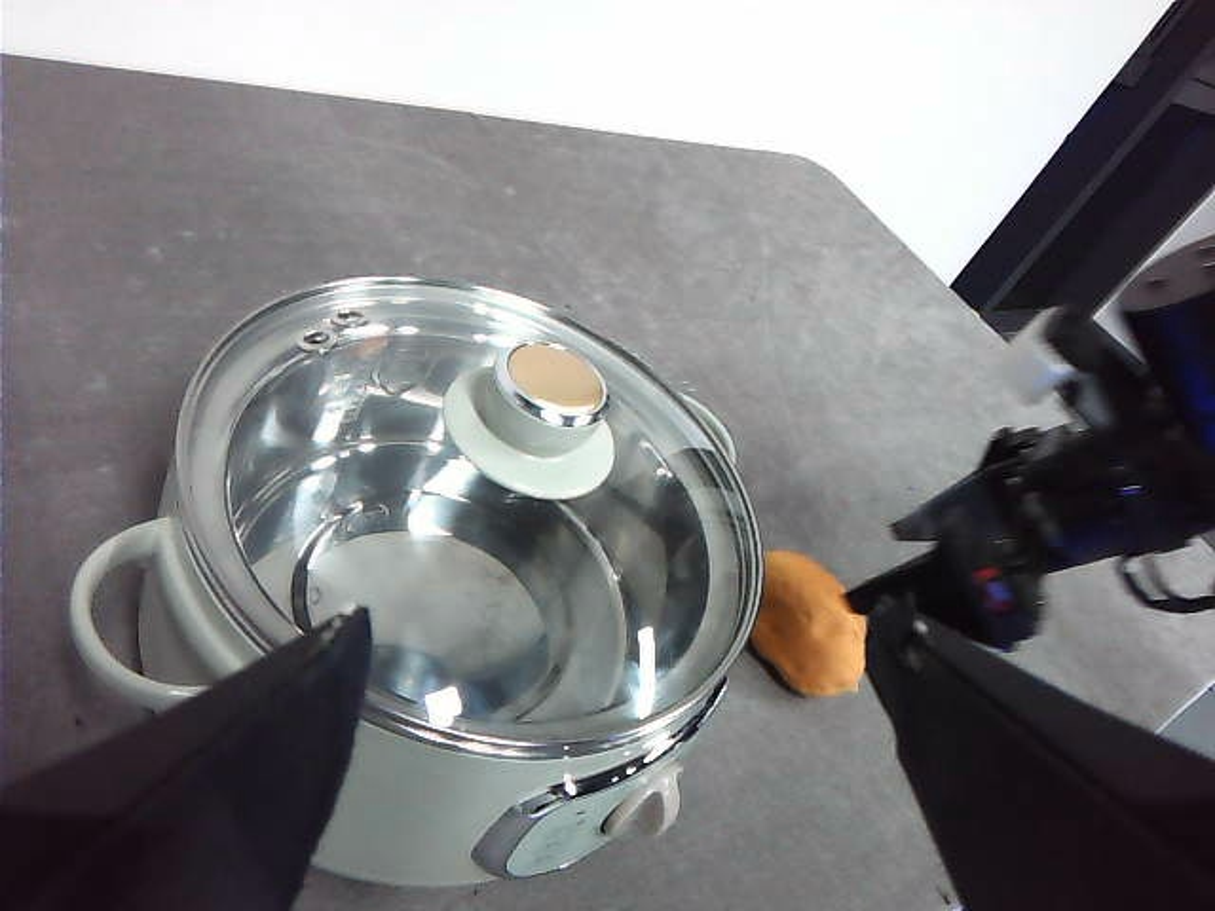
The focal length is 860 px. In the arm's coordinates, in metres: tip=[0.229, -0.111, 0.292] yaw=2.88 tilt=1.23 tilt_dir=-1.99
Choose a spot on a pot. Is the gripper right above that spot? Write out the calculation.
Pot: at (428, 807)
Spot straight below the gripper: below the image
Offset right in the image ≈ 0.007 m
Offset up in the image ≈ 0.060 m
Image right, in the arm's axes = (cos(yaw), sin(yaw)) = (cos(2.88), sin(2.88)) = (-0.966, 0.259)
Image up, in the arm's axes = (-sin(yaw), cos(yaw)) = (-0.259, -0.966)
Move = offset right × image right + offset up × image up = 0.007 × (-0.966, 0.259) + 0.060 × (-0.259, -0.966) = (-0.022, -0.056) m
Goal = tip + move = (0.229, -0.111) + (-0.022, -0.056) = (0.207, -0.167) m
Length of the move = √((-0.022)² + (-0.056)²) = 0.060 m
Lined up (within 0.02 m)? 0.060 ≥ 0.02, so no
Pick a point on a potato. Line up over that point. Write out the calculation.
Potato: at (815, 623)
Spot straight below the gripper: below the image
Offset right in the image ≈ 0.212 m
Offset up in the image ≈ 0.219 m
Image right, in the arm's axes = (cos(yaw), sin(yaw)) = (cos(2.88), sin(2.88)) = (-0.966, 0.259)
Image up, in the arm's axes = (-sin(yaw), cos(yaw)) = (-0.259, -0.966)
Move = offset right × image right + offset up × image up = 0.212 × (-0.966, 0.259) + 0.219 × (-0.259, -0.966) = (-0.262, -0.157) m
Goal = tip + move = (0.229, -0.111) + (-0.262, -0.157) = (-0.033, -0.268) m
Length of the move = √((-0.262)² + (-0.157)²) = 0.305 m
Lined up before moving (within 0.02 m)? 0.305 ≥ 0.02, so no
